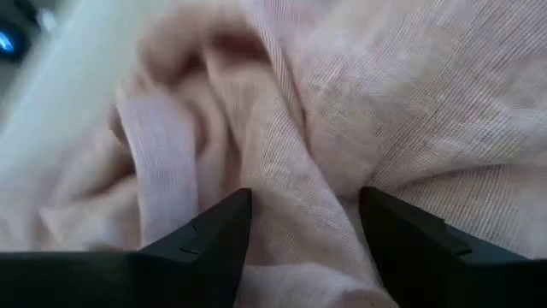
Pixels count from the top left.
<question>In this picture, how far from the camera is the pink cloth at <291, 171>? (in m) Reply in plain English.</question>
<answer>Measured from the camera, the pink cloth at <291, 171> is 0.099 meters away.</answer>
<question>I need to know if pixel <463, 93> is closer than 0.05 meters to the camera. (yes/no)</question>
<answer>no</answer>
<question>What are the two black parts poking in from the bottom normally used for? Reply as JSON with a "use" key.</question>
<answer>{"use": "gripping and holding objects"}</answer>
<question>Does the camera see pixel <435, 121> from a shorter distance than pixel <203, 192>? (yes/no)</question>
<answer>yes</answer>
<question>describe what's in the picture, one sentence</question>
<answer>A close-up of crumpled pale pink ribbed fabric, with two black gripper fingers at the bottom edge and a blurry pale area at the upper left.</answer>
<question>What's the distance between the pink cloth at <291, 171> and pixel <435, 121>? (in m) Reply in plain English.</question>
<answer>The Euclidean distance from the pink cloth at <291, 171> to pixel <435, 121> measures 0.051 meters.</answer>
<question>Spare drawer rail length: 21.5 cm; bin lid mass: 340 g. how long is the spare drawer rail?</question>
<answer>21.5 cm</answer>
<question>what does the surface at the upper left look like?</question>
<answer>pale, smooth and out of focus</answer>
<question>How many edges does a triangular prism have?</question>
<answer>A triangular prism has nine edges.</answer>
